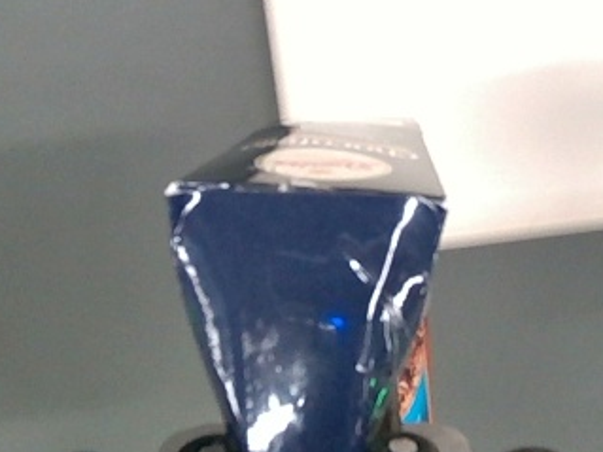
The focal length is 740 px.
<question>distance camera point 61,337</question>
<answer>Around 0.408 metres.</answer>
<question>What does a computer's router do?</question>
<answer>Directs data between networks</answer>
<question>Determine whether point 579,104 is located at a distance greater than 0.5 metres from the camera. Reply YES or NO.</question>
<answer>NO</answer>
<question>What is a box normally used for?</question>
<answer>Holding and protecting goods</answer>
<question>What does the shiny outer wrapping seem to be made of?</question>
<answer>It seems to be made of clear plastic film.</answer>
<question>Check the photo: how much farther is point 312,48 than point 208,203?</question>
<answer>Around 0.218 metres deeper.</answer>
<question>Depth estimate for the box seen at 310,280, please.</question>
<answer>0.110 metres, roughly.</answer>
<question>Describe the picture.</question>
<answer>A shiny dark blue box with a pale oval label on top stands in the middle, with a grey surface and a flat white object behind it.</answer>
